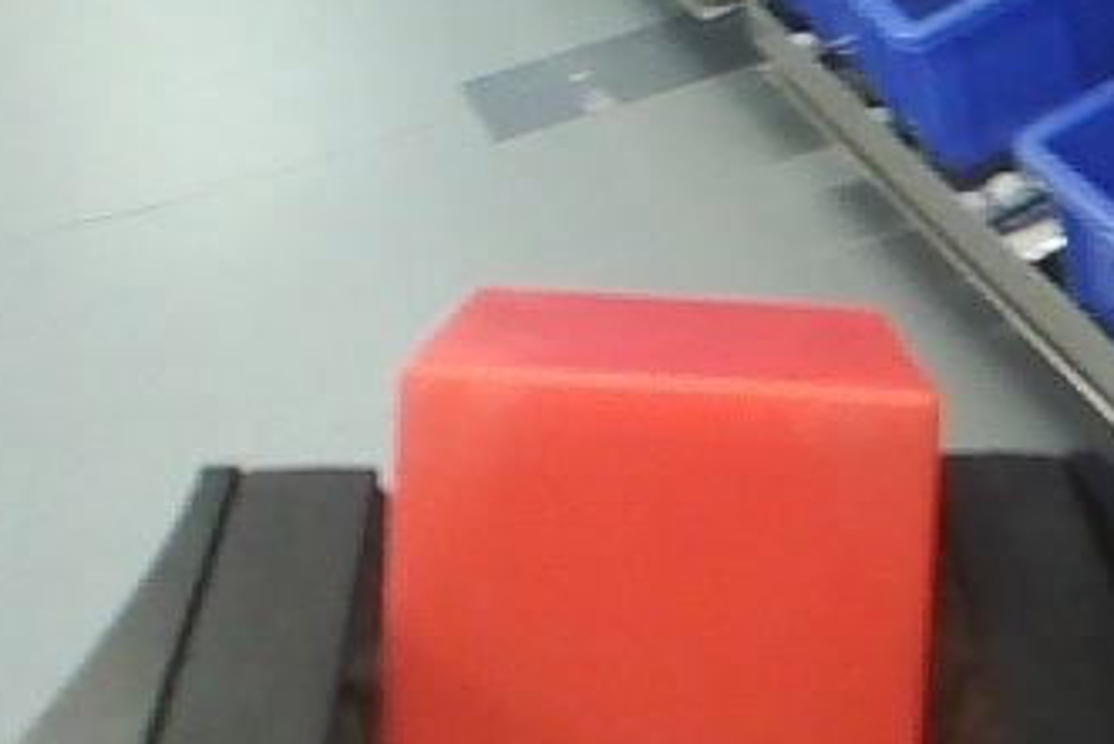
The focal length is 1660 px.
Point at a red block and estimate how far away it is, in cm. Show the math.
Position in the image: (661, 516)
Edge pixels: (388, 584), (926, 621)
Span in pixels = √((926 − 388)² + (621 − 584)²) = 539 px
Physical span ≈ 3.4 cm
Depth = focal length × physical span ÷ span in pixels = 1660 × 3.4 ÷ 539 = 10.5 cm
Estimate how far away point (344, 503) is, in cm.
10.8
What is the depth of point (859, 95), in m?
1.453
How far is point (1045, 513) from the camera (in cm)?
10.8
